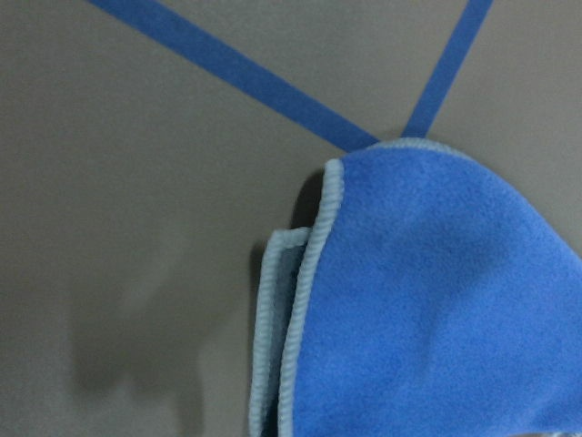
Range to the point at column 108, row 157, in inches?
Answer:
4.9 inches
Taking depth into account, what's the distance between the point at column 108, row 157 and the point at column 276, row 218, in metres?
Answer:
0.057 metres
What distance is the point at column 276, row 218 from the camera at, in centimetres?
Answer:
14.7 centimetres
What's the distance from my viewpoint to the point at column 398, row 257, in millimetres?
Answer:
153 millimetres
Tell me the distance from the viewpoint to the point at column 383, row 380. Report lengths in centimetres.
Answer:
16.4 centimetres
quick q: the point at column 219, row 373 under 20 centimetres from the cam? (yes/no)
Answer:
Yes
